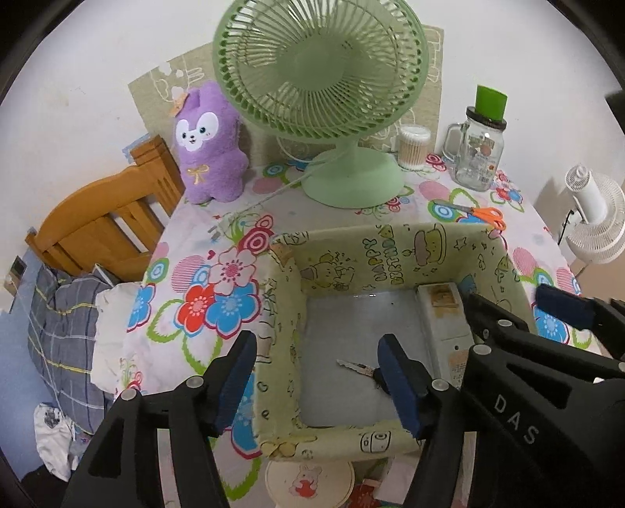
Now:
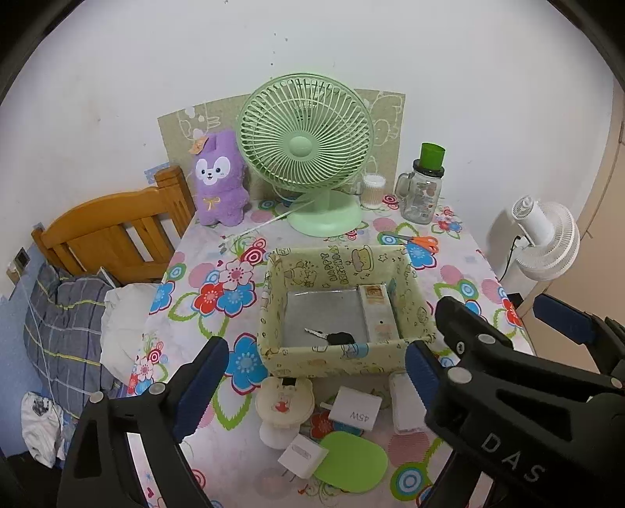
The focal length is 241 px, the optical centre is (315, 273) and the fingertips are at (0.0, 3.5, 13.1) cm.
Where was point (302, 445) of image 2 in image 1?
out of view
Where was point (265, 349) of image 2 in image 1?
[270, 447]
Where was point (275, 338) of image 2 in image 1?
[289, 396]
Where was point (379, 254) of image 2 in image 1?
[456, 238]
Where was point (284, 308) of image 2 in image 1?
[303, 329]
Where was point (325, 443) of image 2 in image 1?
out of view
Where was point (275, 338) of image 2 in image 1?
[288, 397]
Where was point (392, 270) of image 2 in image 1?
[471, 262]
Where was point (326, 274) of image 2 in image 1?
[370, 272]
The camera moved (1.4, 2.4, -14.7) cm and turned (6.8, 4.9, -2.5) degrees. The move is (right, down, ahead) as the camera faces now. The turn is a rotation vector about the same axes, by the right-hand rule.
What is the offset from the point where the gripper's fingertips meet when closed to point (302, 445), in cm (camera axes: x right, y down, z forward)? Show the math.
In image 1: out of view, so can't triangulate
Estimated depth ≈ 22.5 cm
Right of the camera ≈ -1.5 cm
Down from the camera ≈ 19.8 cm
From the fingertips = (right, down, depth) − fingertips = (-1.5, 19.8, 22.5) − (0.0, 3.5, 13.1) = (-1.5, 16.3, 9.4) cm
Between the fingers? no
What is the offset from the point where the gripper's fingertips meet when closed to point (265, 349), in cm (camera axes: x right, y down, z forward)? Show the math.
In image 1: (270, 447)
Lens distortion: too large to triangulate
Estimated depth ≈ 23.4 cm
Right of the camera ≈ -5.1 cm
Down from the camera ≈ 7.8 cm
From the fingertips = (right, down, depth) − fingertips = (-5.1, 7.8, 23.4) − (0.0, 3.5, 13.1) = (-5.1, 4.3, 10.3) cm
Between the fingers? no
